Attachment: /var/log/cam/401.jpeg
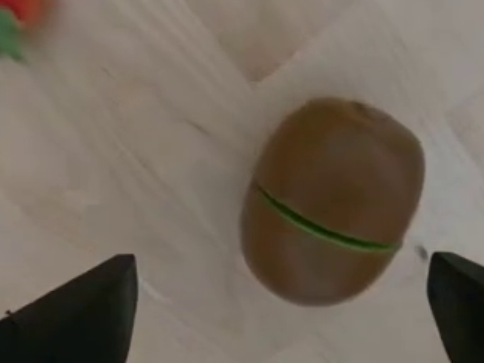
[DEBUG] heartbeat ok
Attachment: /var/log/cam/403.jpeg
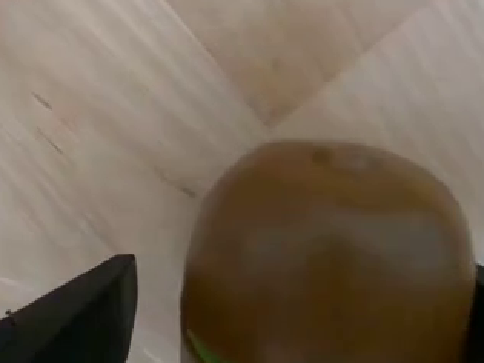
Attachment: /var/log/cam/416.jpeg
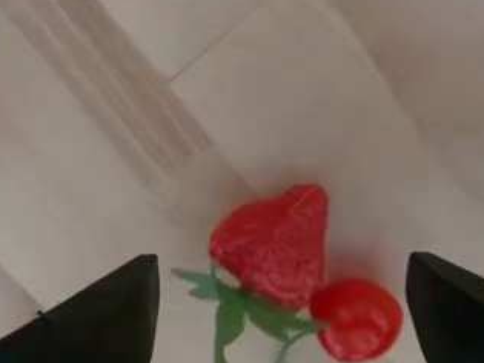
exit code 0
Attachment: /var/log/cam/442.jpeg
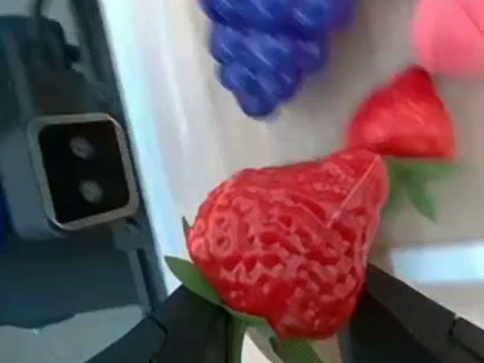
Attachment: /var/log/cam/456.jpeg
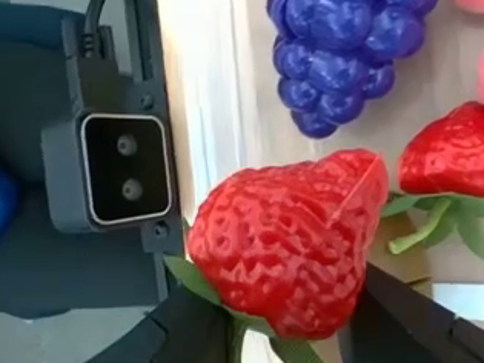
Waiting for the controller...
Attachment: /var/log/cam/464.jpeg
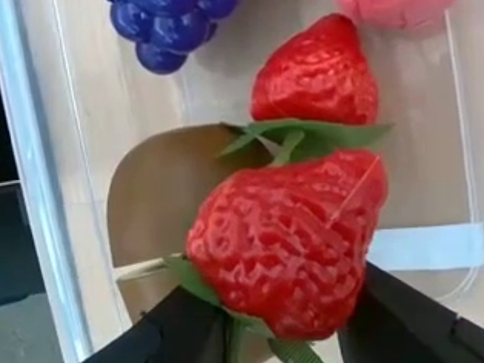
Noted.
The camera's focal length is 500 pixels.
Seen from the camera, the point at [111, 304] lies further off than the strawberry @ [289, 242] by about 12 centimeters.
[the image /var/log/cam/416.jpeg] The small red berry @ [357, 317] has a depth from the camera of 14 centimeters.
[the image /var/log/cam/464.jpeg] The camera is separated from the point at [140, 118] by 18 centimeters.
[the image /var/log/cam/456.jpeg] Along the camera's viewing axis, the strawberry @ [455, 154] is 14 centimeters out.
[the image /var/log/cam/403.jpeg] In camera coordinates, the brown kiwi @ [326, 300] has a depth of 8 centimeters.
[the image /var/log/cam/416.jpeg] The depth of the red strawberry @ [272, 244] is 13 centimeters.
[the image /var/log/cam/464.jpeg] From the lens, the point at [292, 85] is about 11 centimeters away.
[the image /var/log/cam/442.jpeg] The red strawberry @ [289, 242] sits 8 centimeters from the camera.
